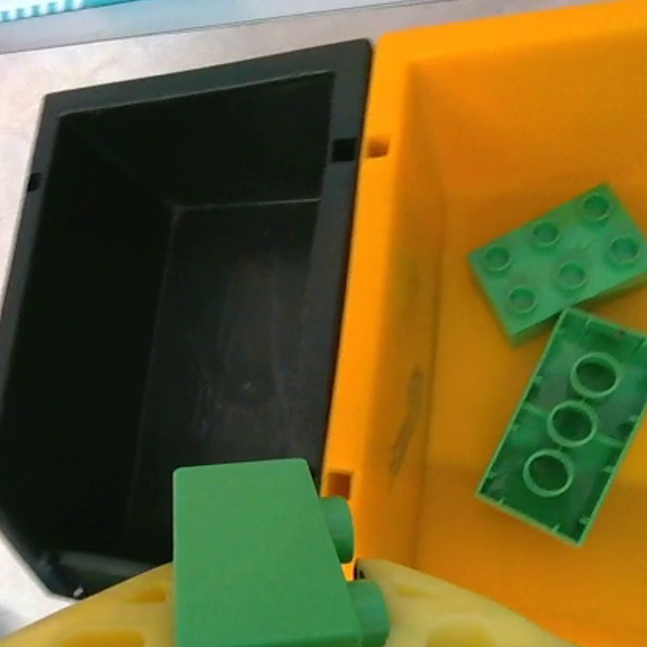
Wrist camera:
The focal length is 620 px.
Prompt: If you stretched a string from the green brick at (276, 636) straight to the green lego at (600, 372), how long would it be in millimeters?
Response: 157 mm

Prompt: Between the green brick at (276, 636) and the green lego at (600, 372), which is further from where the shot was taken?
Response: The green lego

